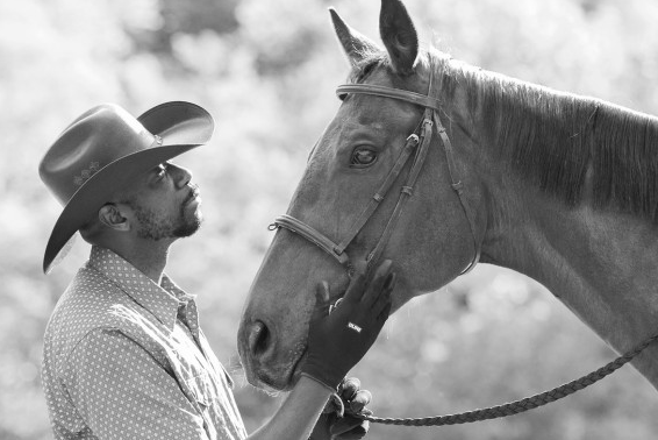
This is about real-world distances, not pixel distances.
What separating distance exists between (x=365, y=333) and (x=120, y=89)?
36.2m

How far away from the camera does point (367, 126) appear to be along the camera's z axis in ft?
23.5

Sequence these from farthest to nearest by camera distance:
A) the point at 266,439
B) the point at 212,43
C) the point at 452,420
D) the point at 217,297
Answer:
the point at 212,43
the point at 217,297
the point at 452,420
the point at 266,439

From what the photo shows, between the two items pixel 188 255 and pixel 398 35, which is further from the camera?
pixel 188 255

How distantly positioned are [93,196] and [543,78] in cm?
2852

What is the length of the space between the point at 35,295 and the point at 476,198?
2949 centimetres

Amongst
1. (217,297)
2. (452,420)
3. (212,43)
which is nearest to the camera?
(452,420)

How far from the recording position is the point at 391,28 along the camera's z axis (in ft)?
23.4

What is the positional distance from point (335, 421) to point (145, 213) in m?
0.77

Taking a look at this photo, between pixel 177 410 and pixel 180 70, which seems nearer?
pixel 177 410

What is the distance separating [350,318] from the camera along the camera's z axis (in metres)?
6.46

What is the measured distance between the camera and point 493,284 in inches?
1397

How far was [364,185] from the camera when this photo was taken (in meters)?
7.12

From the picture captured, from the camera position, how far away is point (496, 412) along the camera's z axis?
25.3ft

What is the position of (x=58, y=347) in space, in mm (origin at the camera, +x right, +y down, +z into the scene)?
(-647, 305, 6795)

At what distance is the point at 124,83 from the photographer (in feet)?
143

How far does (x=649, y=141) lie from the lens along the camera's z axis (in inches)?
289

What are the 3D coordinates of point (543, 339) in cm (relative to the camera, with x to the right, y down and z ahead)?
(263, 146, 3480)

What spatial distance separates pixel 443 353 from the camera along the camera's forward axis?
3555 cm

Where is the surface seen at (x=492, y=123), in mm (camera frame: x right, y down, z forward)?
(426, -250, 7409)

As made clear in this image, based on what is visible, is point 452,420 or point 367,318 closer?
point 367,318

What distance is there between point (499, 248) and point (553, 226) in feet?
0.66

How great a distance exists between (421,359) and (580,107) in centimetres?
2859
